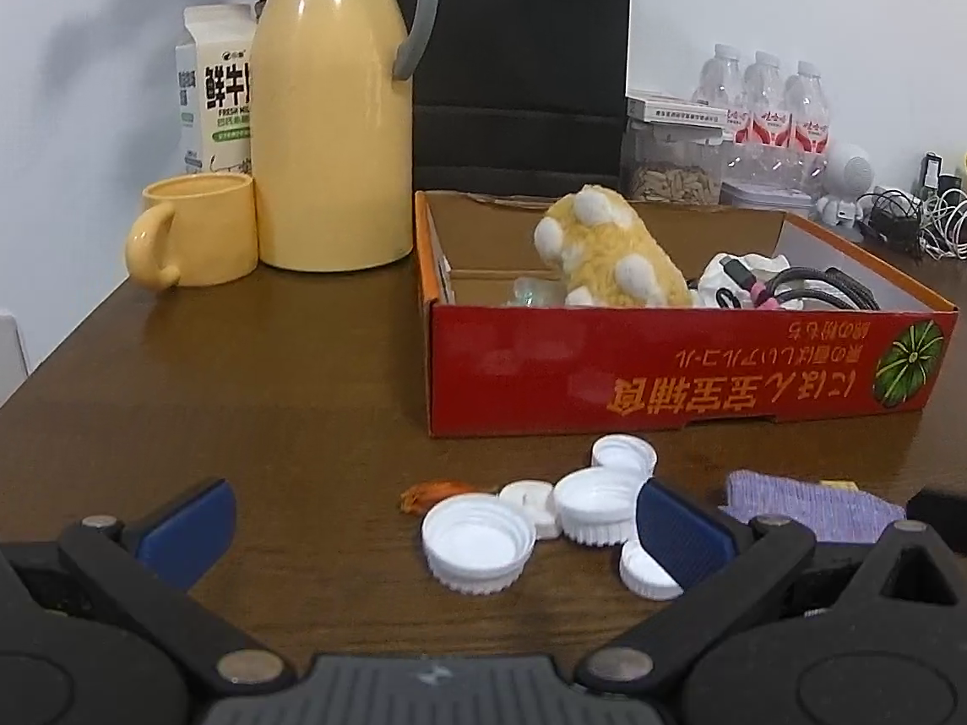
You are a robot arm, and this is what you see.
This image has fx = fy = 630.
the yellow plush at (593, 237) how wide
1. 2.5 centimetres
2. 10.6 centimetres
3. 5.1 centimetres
3
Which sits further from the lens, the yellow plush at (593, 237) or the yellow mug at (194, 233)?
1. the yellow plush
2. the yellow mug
2
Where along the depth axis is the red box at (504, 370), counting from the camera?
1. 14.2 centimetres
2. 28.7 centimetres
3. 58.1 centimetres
2
